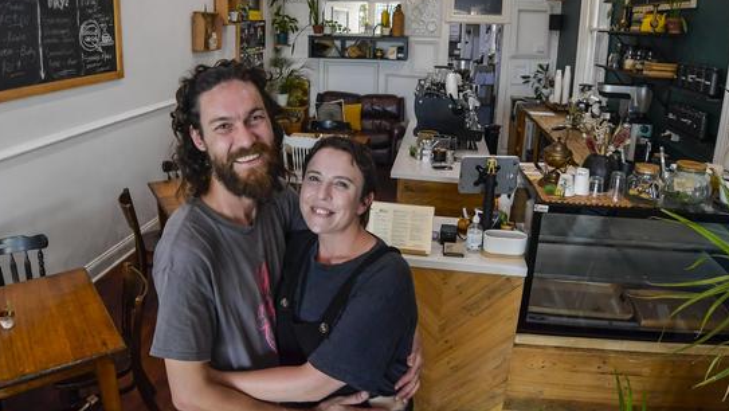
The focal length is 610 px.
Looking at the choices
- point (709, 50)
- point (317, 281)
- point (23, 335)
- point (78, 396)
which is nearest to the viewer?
point (317, 281)

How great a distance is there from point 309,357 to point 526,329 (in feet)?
5.76

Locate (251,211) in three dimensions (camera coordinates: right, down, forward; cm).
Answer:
(-28, 1, 149)

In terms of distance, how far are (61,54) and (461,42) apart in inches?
236

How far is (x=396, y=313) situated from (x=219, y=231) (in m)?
0.44

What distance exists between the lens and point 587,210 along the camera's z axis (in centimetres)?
258

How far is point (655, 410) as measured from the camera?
2.95 metres

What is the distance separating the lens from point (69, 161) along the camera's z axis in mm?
4001

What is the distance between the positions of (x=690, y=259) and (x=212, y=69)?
2.31m

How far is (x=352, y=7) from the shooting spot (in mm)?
8609

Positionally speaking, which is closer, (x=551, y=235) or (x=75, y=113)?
(x=551, y=235)

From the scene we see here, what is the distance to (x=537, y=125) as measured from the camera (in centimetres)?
642

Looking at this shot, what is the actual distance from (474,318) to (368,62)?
6395 millimetres

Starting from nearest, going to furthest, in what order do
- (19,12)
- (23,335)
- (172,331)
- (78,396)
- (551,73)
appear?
(172,331)
(23,335)
(78,396)
(19,12)
(551,73)

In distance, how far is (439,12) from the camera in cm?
848

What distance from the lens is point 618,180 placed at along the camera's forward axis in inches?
104

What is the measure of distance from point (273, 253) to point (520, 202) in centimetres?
196

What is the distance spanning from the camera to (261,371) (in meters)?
1.37

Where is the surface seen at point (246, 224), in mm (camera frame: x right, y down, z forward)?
(-286, 47, 1463)

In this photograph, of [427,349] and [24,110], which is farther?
[24,110]

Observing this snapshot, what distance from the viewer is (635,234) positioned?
2753mm

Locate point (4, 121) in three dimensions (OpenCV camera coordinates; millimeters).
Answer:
(-2049, -478, 3382)

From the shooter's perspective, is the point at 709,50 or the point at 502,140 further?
the point at 502,140
